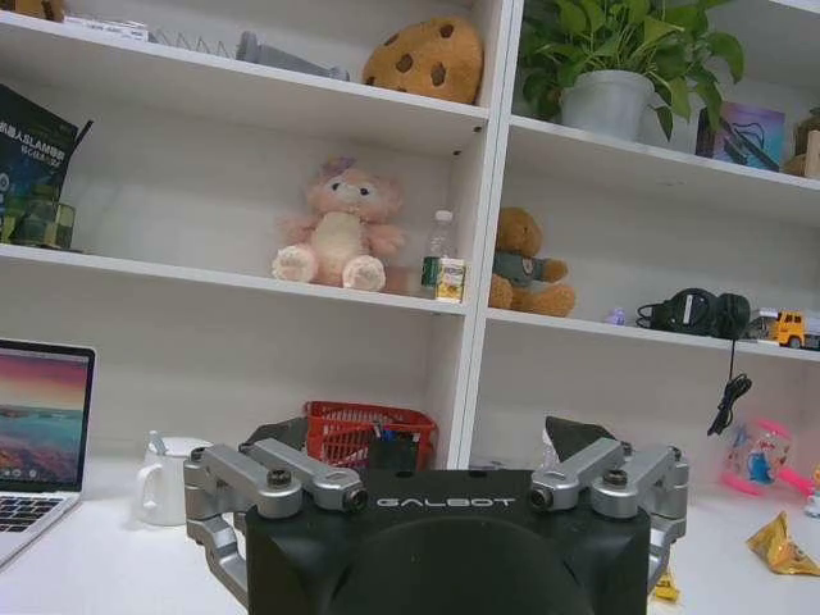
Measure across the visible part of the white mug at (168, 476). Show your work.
Real span ≈ 11.4 cm
Edges: (154, 524), (180, 437)
Span in the image = sqrt((180 - 154)^2 + (524 - 437)^2) = 91 px
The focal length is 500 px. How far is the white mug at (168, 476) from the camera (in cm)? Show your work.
Depth = focal length * real span / span in the image = 500 * 11.4 / 91 = 62.6 cm
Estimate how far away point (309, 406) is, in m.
1.02
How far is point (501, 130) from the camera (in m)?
0.88
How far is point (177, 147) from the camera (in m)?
1.01
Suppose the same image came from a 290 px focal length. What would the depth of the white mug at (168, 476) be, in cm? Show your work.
Depth = focal length * real span / span in the image = 290 * 11.4 / 91 = 36.3 cm
